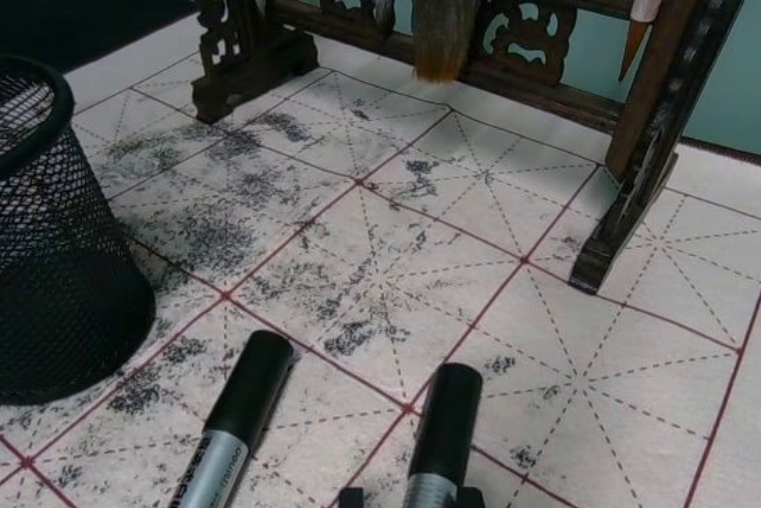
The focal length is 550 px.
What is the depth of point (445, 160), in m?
0.319
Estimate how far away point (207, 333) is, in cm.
23.8
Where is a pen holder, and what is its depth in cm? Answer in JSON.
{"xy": [27, 251], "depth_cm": 17.5}
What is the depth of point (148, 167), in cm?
31.4
